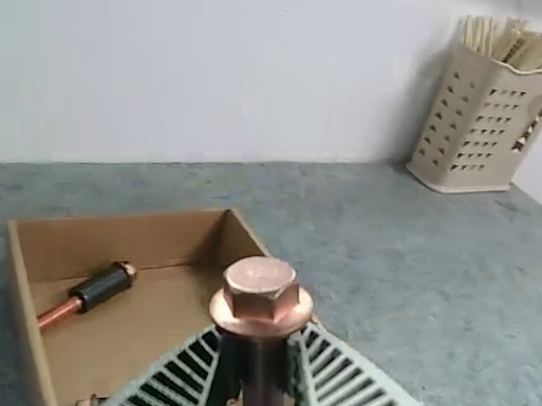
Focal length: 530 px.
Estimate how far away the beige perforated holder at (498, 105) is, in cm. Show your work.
Actual size ~ 15.6 cm
Edge pixels: (460, 191), (511, 68)
Apparent size = sqrt((511 - 460)**2 + (191 - 68)**2) = 133 px
Distance from the camera = focal length * actual size / apparent size = 530 * 15.6 / 133 = 62.2 cm
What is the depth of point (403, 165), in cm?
69.0
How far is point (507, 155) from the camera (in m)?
0.679
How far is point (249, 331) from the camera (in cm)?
10.6
